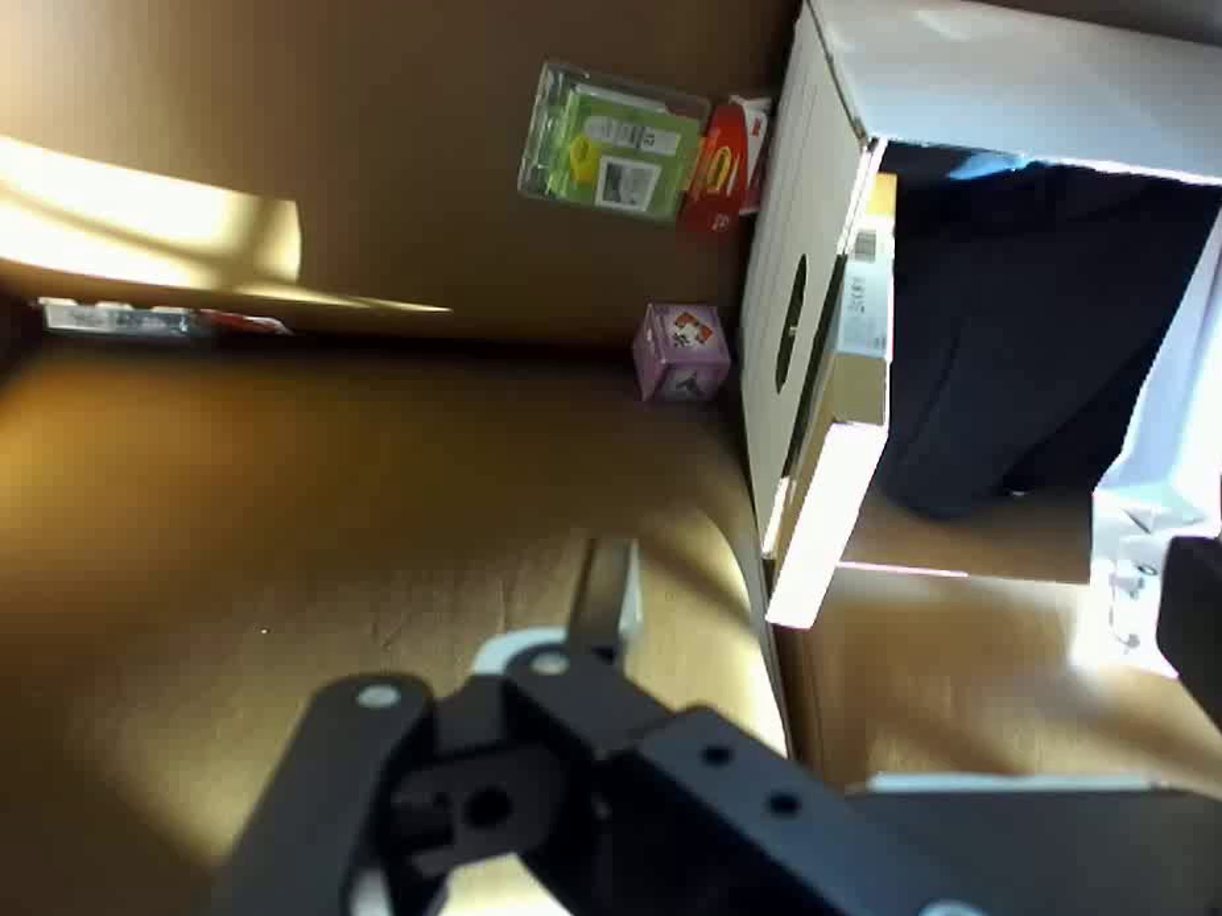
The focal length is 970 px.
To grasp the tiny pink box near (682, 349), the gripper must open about 0.08 meters.
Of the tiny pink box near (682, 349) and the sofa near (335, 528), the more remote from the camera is the tiny pink box.
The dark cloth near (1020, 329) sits 0.63 meters from the camera.
